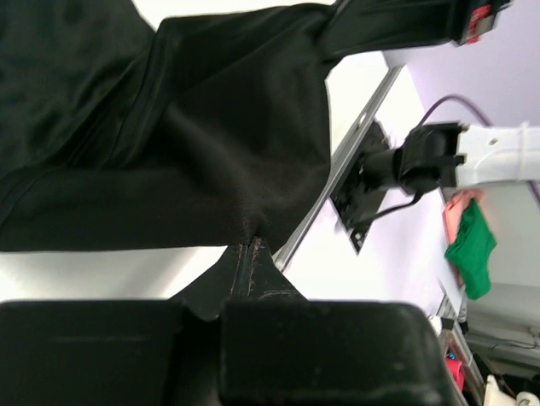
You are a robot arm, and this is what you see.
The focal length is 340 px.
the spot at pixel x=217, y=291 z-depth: 0.084 m
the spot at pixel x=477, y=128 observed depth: 0.423 m
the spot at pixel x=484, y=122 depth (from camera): 0.689 m
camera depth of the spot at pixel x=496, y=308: 1.981 m
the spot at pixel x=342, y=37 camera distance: 0.209 m
